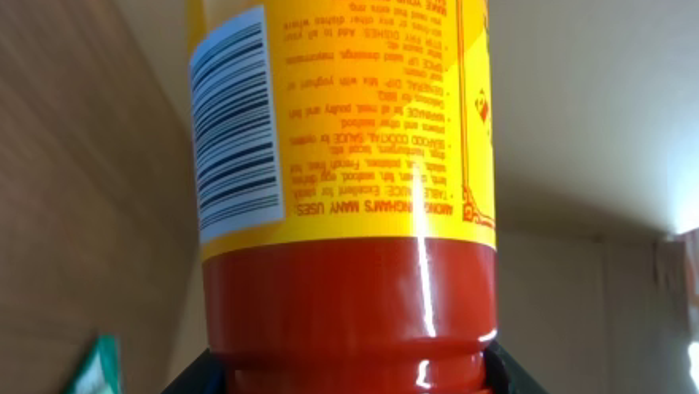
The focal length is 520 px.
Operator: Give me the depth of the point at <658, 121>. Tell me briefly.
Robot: Maybe 18.3 in.
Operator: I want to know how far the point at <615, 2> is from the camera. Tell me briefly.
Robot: 12.6 in or so.
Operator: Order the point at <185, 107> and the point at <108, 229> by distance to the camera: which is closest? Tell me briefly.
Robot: Looks like the point at <108, 229>.
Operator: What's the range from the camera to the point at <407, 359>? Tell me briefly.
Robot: Maybe 2.7 in.
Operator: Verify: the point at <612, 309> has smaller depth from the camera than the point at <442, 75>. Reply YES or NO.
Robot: NO
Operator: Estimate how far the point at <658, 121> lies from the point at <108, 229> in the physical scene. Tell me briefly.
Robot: Looks like 20.1 in.
